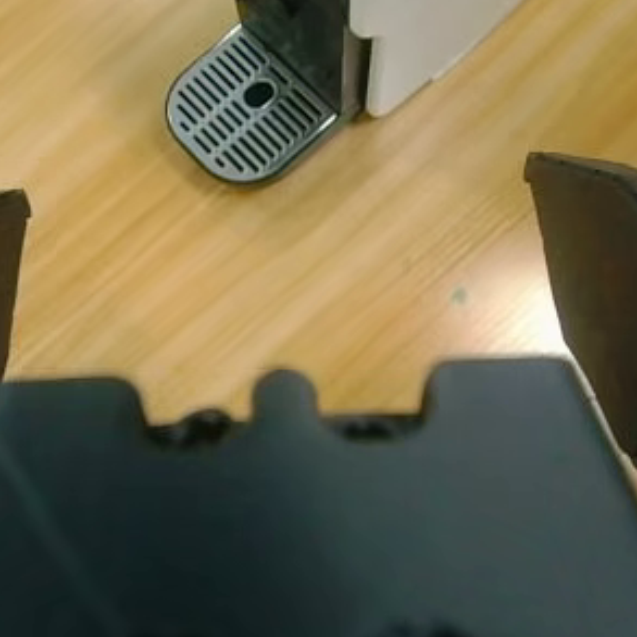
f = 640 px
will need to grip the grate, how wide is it 8.4 cm
